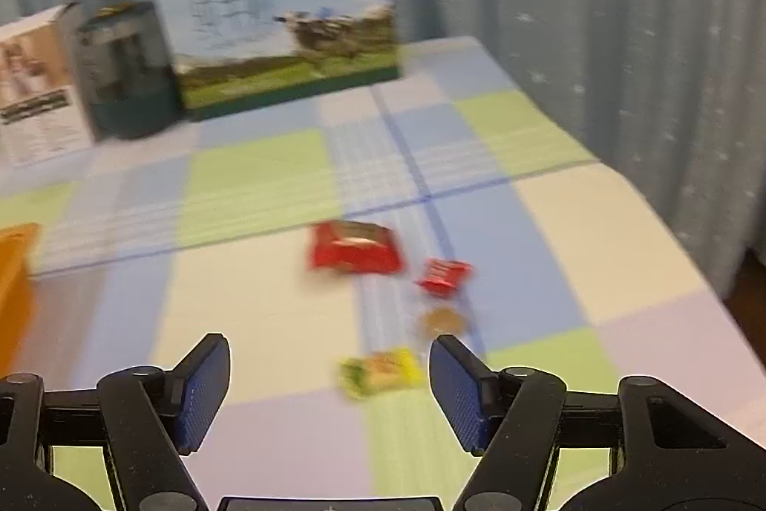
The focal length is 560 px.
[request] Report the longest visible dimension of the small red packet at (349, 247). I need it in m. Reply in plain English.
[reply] About 0.063 m, I think.
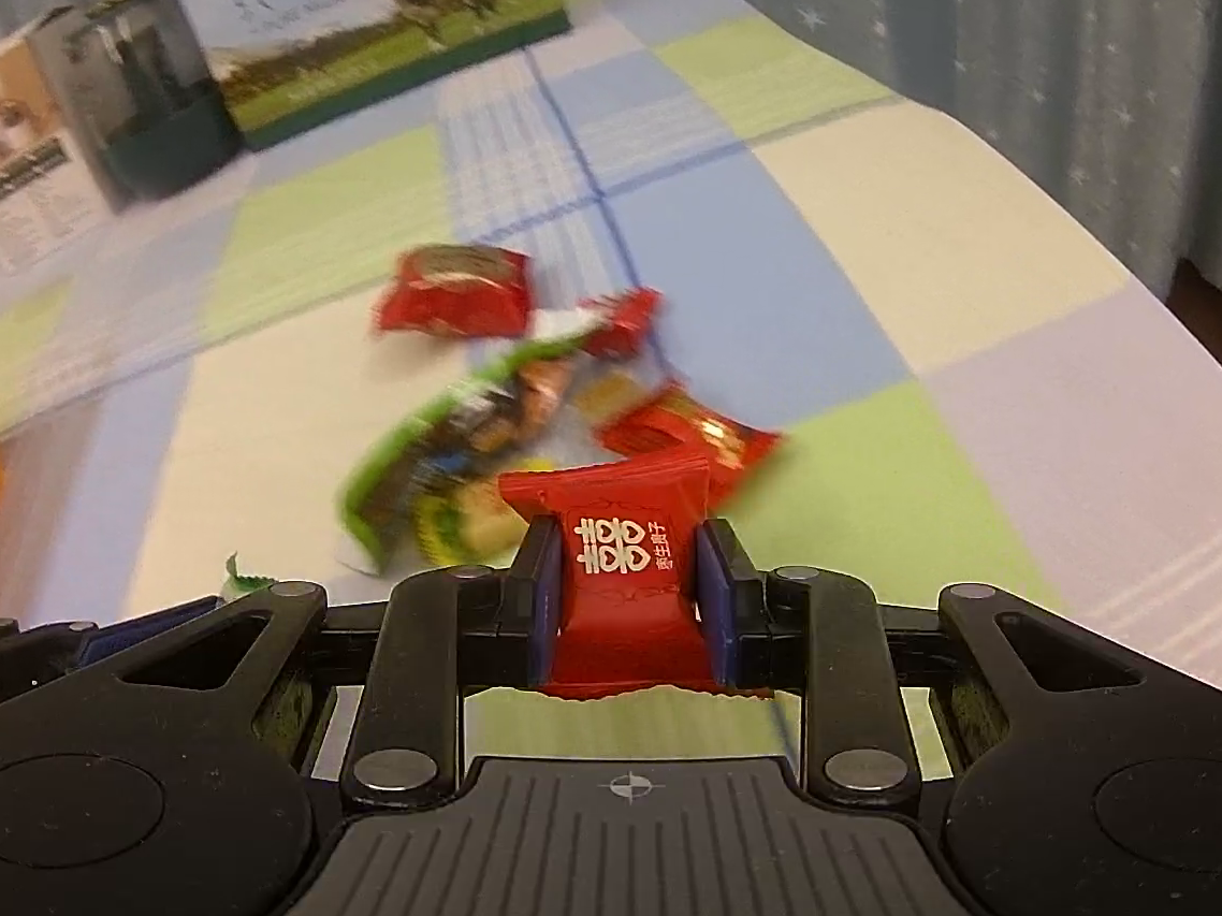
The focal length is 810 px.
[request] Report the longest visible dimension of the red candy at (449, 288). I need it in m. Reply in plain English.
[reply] About 0.057 m, I think.
